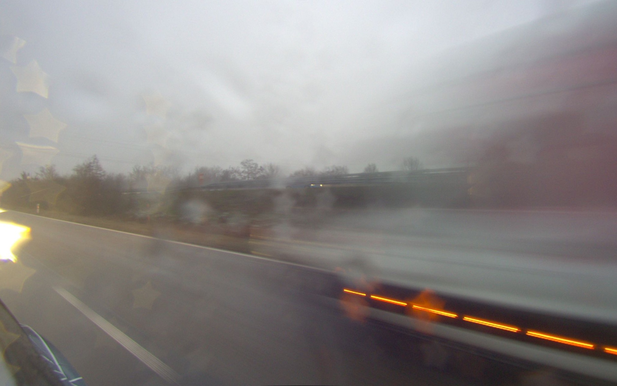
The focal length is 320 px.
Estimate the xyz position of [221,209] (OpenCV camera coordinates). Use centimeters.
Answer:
(-723, 152, 2811)

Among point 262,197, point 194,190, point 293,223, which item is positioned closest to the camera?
point 293,223

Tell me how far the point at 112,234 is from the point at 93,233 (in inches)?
54.8

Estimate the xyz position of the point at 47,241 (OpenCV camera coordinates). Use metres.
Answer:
(-9.23, 1.73, 11.57)

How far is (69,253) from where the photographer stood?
29.0ft

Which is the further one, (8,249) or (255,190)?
(255,190)

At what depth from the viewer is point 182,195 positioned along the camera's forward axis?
3603cm

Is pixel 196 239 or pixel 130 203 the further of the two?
pixel 130 203

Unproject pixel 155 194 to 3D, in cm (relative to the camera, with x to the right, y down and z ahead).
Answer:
(-2014, 37, 4362)

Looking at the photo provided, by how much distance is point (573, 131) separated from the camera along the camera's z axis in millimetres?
2119

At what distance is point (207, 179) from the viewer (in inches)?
1464

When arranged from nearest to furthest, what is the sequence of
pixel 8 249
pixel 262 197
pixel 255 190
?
pixel 8 249 → pixel 262 197 → pixel 255 190

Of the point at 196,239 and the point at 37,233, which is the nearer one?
the point at 196,239

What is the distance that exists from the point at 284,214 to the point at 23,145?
757 inches

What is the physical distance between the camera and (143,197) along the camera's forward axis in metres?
46.5

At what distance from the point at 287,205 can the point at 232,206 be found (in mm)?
6533

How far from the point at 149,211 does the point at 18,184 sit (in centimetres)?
5412

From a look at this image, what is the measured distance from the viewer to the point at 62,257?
8208 millimetres

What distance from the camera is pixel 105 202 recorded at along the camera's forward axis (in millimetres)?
42571

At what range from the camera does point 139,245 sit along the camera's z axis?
10.4 metres

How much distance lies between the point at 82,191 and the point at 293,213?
29.5 meters

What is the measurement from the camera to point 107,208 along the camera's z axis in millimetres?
39886

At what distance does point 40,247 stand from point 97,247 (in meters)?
1.92
